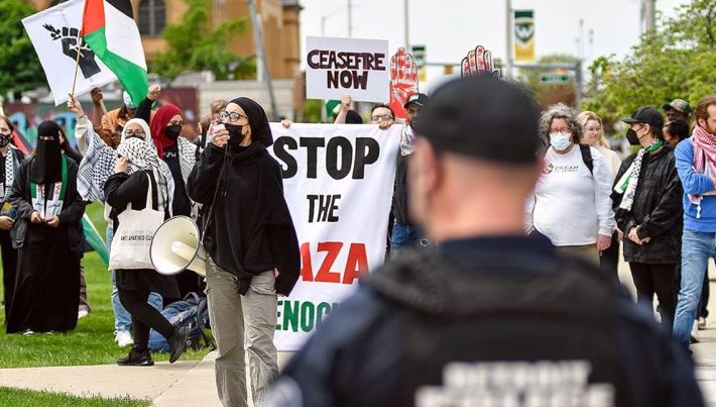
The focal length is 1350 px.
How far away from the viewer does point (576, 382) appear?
2313 mm

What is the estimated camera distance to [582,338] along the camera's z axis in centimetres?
232

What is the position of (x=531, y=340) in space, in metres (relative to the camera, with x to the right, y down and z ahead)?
(0.30, 0.23, 2.30)

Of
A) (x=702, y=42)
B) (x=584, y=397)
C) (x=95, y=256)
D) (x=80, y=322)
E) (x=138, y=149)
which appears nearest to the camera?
(x=584, y=397)

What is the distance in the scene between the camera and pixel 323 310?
1025 cm

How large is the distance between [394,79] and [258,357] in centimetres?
653

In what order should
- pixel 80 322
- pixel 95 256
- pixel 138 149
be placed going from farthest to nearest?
pixel 95 256 → pixel 80 322 → pixel 138 149

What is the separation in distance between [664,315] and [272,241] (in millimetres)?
3813

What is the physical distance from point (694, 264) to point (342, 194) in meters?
2.72

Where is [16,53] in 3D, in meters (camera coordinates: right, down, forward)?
(-19.86, -8.74, 78.76)

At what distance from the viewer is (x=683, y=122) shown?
10.5m

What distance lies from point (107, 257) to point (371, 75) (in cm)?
379

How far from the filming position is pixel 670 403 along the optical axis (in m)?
2.48

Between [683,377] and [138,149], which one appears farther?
[138,149]

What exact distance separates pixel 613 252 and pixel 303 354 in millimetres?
9864

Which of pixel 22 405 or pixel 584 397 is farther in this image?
pixel 22 405

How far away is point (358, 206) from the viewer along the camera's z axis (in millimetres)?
10477

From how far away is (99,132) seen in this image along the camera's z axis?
12321mm

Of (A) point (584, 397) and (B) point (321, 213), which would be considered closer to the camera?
(A) point (584, 397)

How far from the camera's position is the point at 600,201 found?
10095mm

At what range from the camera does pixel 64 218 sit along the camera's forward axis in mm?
12753

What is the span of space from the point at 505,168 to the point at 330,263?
801 cm

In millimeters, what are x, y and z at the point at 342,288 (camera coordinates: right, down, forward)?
(-119, 646, 10321)
